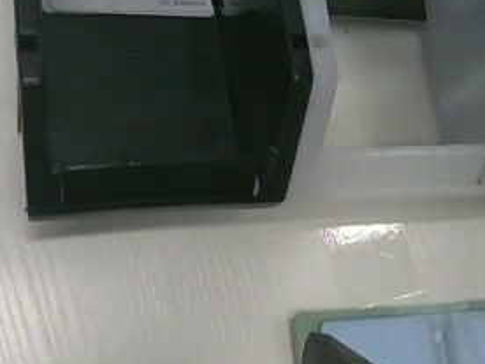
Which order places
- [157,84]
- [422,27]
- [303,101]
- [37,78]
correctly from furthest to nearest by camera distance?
[422,27]
[157,84]
[303,101]
[37,78]

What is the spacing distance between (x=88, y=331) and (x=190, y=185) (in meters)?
0.083

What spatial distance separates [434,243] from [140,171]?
17.3 cm

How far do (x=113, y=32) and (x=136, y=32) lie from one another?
0.49 inches

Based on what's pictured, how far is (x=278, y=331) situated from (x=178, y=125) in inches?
4.63

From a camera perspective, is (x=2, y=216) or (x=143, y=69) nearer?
(x=2, y=216)

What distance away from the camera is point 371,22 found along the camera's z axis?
16.34 inches

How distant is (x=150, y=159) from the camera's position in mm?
303

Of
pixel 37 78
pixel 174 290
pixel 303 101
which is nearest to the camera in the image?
pixel 37 78

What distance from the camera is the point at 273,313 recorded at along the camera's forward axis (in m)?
0.341

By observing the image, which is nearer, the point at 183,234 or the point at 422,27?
the point at 183,234

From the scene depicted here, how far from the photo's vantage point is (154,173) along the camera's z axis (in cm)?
30.5

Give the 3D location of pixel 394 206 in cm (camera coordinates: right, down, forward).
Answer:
(8.0, 1.4, 38.1)

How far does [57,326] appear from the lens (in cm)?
30.7

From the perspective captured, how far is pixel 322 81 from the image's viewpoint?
0.980 feet

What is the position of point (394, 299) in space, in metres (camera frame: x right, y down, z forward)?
(0.078, 0.061, 0.364)

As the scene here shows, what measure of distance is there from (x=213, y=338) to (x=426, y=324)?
4.53 inches

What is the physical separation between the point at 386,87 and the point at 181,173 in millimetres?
150

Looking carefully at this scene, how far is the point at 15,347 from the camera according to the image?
0.299 m

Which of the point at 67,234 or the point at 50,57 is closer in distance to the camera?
the point at 67,234

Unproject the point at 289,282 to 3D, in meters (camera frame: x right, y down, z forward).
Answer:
(0.022, 0.050, 0.349)

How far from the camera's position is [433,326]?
1.199ft

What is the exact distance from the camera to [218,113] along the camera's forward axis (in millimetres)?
371
